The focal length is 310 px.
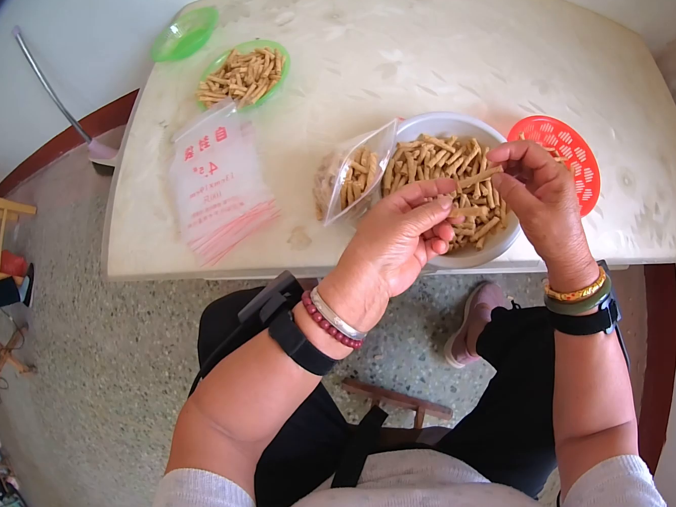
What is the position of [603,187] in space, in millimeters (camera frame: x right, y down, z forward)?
(441, -124, 376)

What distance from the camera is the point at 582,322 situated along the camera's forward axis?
212mm

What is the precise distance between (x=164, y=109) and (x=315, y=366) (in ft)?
1.795

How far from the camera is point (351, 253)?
259 mm

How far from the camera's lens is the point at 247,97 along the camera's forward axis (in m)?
0.417

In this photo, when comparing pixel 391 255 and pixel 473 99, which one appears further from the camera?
pixel 473 99

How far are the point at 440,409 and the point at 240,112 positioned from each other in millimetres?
821

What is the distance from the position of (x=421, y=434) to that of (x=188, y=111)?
0.695 meters

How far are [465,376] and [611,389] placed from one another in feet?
2.027

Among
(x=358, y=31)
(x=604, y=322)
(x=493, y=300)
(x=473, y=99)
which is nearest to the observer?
(x=604, y=322)

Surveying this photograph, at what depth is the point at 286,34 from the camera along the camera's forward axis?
19.08 inches

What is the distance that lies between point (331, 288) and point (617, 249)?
1.564 ft

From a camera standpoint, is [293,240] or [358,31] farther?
[358,31]

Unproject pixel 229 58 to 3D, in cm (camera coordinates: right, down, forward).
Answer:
(-20.2, -33.5, 44.0)

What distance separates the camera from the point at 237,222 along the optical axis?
41.4 cm

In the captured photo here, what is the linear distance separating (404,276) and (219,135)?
0.342 m

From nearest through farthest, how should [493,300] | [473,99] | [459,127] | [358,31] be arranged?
[459,127], [473,99], [358,31], [493,300]

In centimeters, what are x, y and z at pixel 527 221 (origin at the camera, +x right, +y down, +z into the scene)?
(15.4, -2.9, 22.1)

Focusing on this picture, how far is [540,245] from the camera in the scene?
223 millimetres

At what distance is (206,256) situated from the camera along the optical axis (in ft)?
1.394

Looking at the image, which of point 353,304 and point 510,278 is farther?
point 510,278

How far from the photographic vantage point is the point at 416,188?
291 mm

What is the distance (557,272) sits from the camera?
22.5 centimetres
